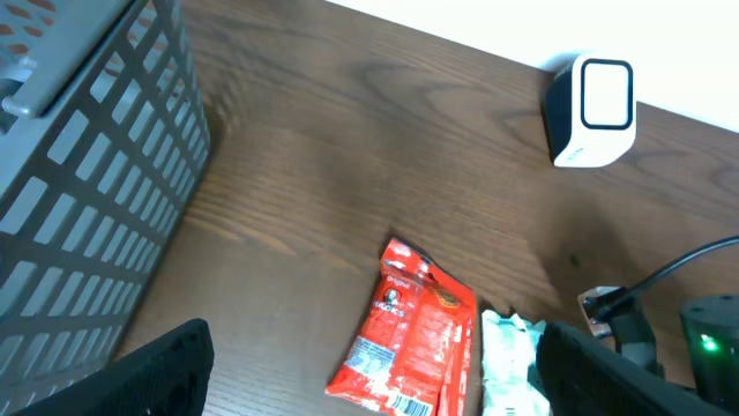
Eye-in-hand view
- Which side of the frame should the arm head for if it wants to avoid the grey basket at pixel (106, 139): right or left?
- right
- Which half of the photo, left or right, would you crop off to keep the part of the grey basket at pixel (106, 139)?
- right
